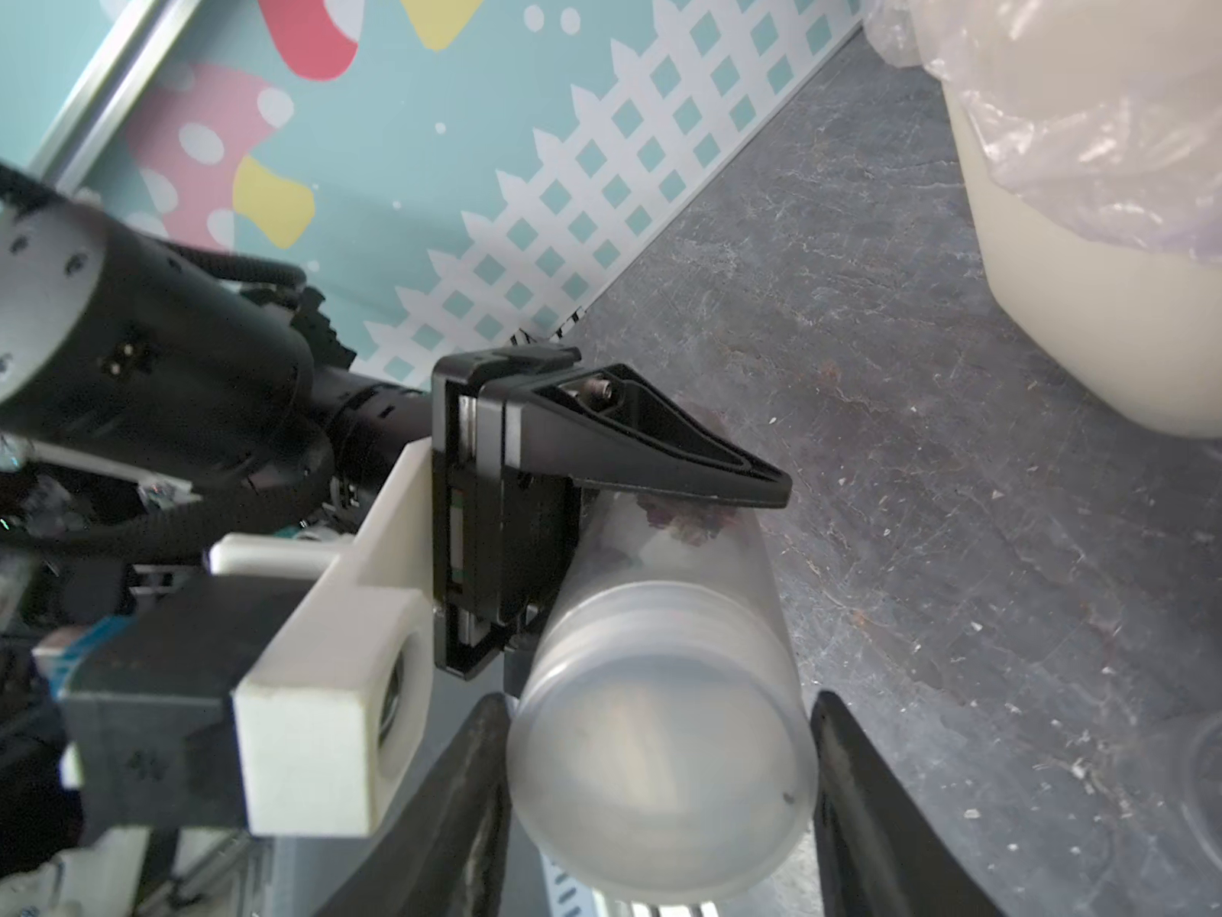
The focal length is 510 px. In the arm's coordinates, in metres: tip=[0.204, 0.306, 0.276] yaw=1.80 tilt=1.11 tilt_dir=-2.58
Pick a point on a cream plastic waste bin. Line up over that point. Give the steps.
Cream plastic waste bin: at (1213, 354)
Where the gripper would land: (667, 737)
Offset right in the image ≈ 0.159 m
Offset up in the image ≈ 0.135 m
Image right, in the arm's axes = (cos(yaw), sin(yaw)) = (cos(1.80), sin(1.80)) = (-0.227, 0.974)
Image up, in the arm's axes = (-sin(yaw), cos(yaw)) = (-0.974, -0.227)
Move = offset right × image right + offset up × image up = 0.159 × (-0.227, 0.974) + 0.135 × (-0.974, -0.227) = (-0.168, 0.124) m
New position = tip + move = (0.204, 0.306) + (-0.168, 0.124) = (0.036, 0.430) m
Length of the move = √((-0.168)² + 0.124²) = 0.209 m
Lined up already (within 0.02 m)? 0.209 ≥ 0.02, so no
